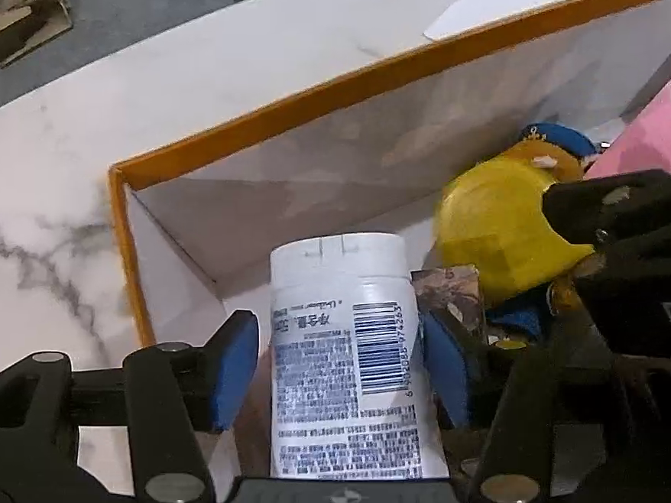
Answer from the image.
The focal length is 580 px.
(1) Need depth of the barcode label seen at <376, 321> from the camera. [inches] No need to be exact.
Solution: Roughly 6 inches
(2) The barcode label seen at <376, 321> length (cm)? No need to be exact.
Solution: Roughly 2 centimeters
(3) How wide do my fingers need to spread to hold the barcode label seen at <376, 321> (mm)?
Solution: Roughly 12 millimeters
